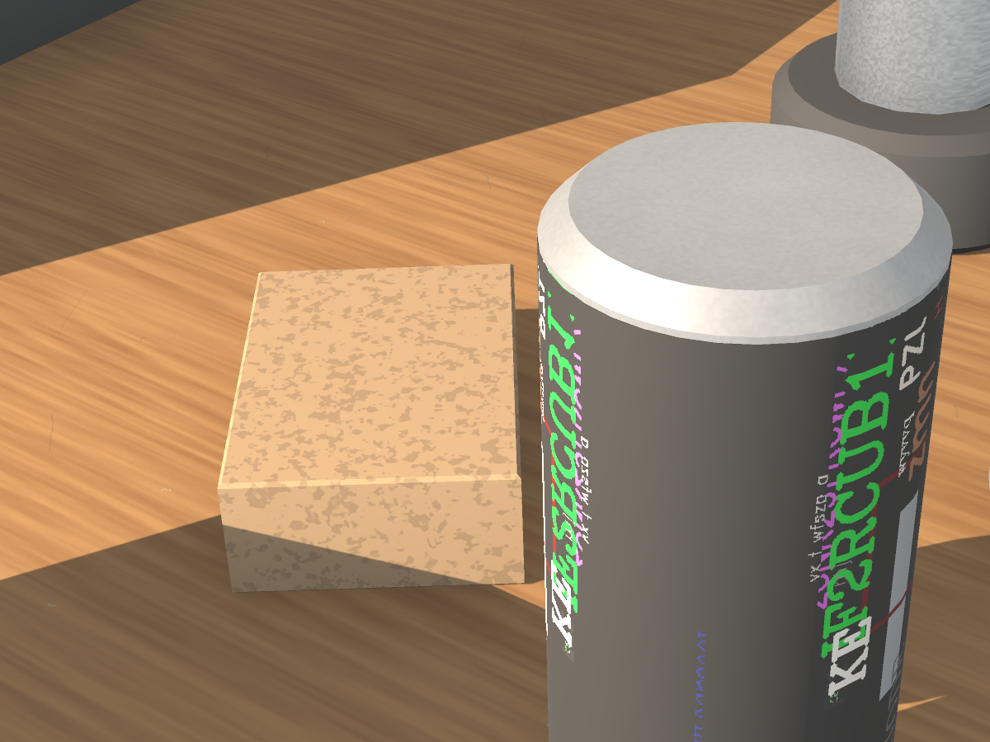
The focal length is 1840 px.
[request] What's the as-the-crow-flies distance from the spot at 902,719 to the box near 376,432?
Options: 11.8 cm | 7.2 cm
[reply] 11.8 cm
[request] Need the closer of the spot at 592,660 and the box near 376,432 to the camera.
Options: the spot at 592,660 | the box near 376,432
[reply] the spot at 592,660
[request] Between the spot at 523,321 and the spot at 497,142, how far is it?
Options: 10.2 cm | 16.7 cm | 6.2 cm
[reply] 10.2 cm
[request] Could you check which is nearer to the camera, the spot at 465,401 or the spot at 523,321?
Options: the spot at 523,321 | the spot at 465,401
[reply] the spot at 465,401
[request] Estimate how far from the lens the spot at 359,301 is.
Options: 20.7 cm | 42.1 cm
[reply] 42.1 cm
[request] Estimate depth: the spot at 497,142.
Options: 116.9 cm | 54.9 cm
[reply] 54.9 cm
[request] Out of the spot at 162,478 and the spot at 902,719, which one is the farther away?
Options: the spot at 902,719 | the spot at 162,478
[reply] the spot at 162,478
